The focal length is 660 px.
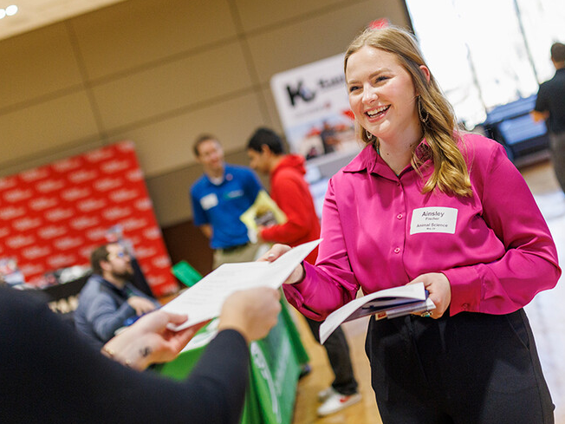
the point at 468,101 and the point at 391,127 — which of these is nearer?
the point at 391,127

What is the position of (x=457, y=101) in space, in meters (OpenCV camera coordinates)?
(2.89, -1.83, 10.99)

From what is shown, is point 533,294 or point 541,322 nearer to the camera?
point 533,294

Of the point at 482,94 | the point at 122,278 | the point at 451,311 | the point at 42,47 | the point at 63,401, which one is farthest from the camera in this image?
the point at 482,94

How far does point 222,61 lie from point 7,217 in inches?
146

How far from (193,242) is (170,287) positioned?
2.44 ft

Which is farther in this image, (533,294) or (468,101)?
(468,101)

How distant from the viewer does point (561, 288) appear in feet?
15.8

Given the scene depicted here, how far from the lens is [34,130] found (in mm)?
9617

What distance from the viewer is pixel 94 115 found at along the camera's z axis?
31.2ft

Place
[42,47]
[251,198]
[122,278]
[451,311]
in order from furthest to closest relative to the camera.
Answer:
[42,47] > [251,198] > [122,278] > [451,311]

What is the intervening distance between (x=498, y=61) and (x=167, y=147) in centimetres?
564

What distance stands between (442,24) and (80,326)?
883 centimetres

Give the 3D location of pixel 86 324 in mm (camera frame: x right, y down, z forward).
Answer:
(-1068, 612, 3619)

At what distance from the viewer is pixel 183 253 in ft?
31.5

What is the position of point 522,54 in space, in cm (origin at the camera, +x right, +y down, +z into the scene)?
(395, -260, 1094)

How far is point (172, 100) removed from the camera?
9384 mm

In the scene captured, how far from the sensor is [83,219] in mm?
9164

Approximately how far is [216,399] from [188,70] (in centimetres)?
886

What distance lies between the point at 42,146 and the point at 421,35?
605 centimetres

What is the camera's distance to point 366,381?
4.20 m

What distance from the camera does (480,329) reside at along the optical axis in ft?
4.93

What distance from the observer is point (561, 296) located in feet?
15.2
